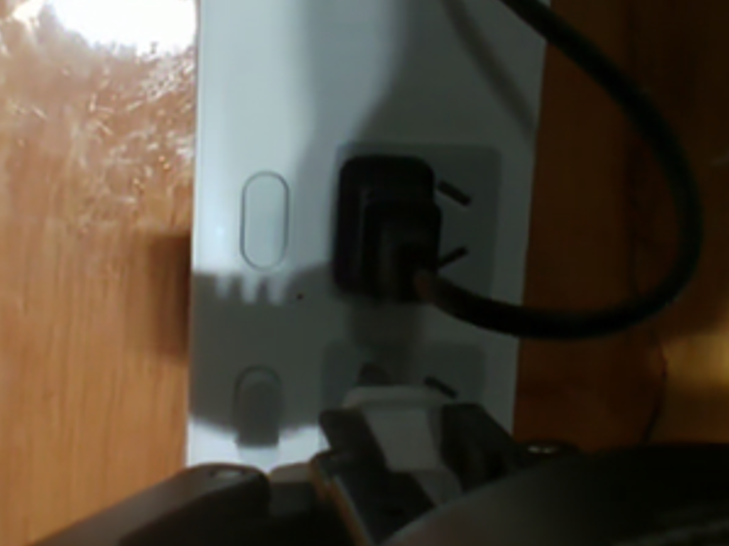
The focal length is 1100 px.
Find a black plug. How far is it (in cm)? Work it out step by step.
Pixel: (385, 216)
Edges: (384, 300), (392, 158)
Span in pixels = √((392 − 384)² + (300 − 158)²) = 142 px
Actual span ≈ 2.8 cm
Depth = focal length × actual span / span in pixels = 1100 × 2.8 / 142 = 21.7 cm
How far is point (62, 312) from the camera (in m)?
0.27
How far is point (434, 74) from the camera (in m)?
0.22
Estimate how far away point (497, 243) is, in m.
0.23
